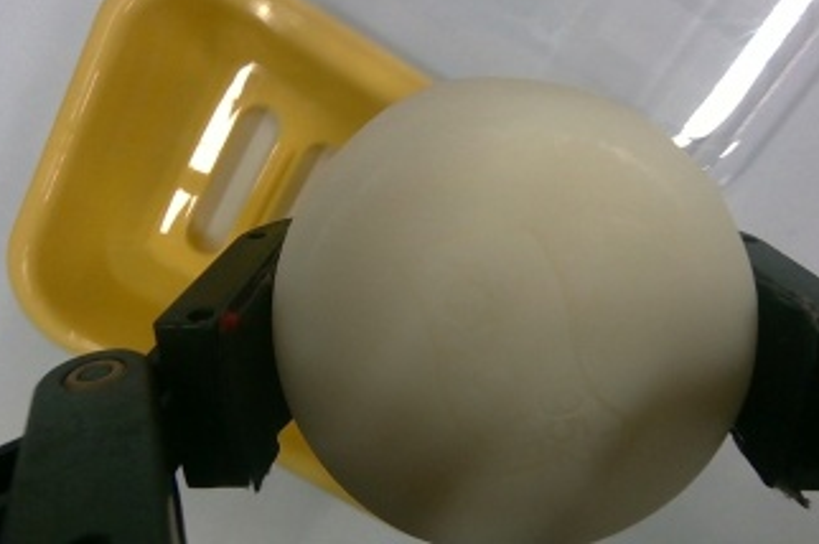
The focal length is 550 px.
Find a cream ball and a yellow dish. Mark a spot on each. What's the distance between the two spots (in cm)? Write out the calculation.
Cream ball: at (515, 301), depth ≈ 5.9 cm
Yellow dish: at (222, 72), depth ≈ 13.4 cm
Gap in the image plane ≈ 7.7 cm
Depth gap = 13.4 - 5.9 = 7.5 cm
Straight-line distance = √(gap in the image plane² + depth gap²) = √(7.7² + 7.5²) = 10.7 cm
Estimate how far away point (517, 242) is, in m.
0.058
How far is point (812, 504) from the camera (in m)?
0.169
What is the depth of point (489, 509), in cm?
6.3
